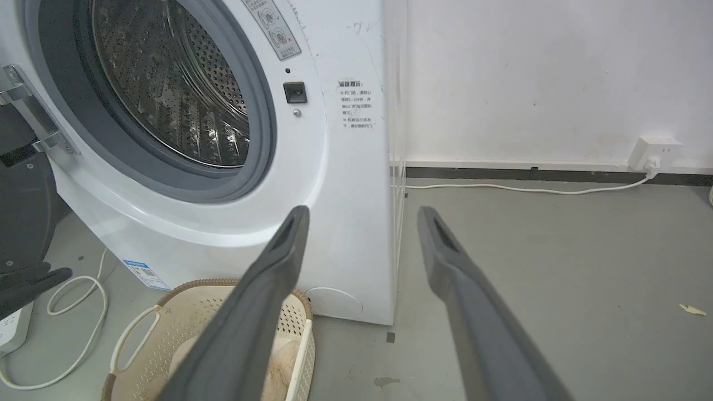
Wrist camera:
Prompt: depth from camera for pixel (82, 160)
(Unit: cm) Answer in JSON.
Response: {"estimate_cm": 43.3}

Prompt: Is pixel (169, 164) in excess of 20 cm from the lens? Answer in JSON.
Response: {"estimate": true}

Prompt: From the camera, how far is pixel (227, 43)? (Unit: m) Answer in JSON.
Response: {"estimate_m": 0.264}

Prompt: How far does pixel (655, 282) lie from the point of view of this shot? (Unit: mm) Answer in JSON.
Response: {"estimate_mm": 558}

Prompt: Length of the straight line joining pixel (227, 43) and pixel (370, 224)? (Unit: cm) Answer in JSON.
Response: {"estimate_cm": 25.4}

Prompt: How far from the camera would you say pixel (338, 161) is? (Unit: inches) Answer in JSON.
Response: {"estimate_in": 12.1}

